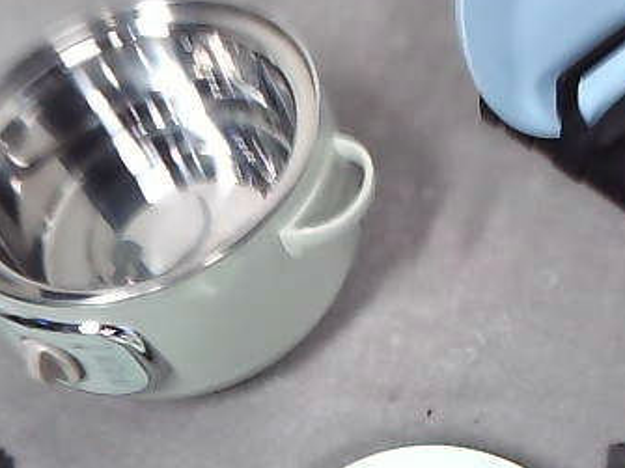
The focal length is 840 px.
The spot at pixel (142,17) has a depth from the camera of 22.1 in.
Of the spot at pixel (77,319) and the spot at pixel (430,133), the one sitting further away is the spot at pixel (430,133).
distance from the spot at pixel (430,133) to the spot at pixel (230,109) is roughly 6.0 in
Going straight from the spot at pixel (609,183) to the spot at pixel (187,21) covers 11.6 in.
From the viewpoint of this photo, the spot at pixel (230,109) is 23.1 in away.
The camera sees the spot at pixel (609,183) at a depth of 21.8 in.
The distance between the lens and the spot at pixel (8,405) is 22.5 in.
